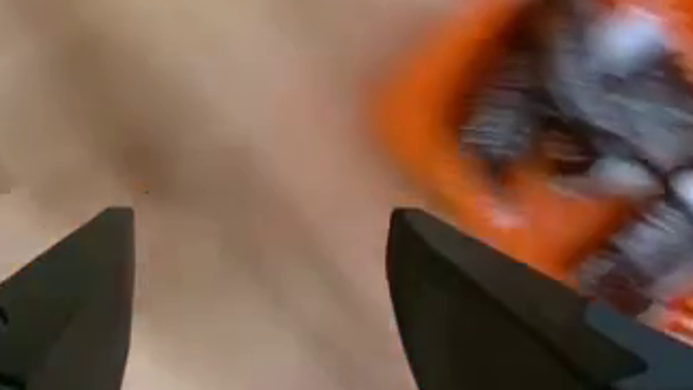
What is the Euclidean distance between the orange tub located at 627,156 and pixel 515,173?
About 3.1 centimeters.

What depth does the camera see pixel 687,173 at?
About 23.2 centimeters.

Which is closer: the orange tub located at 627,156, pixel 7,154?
Pixel 7,154.

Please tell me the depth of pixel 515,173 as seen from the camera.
About 22.0 centimeters.

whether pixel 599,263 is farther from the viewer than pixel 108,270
Yes.

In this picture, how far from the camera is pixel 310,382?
About 21.7 centimeters.

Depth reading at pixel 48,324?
About 6.6 centimeters.

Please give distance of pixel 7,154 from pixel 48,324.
About 13.1 centimeters.

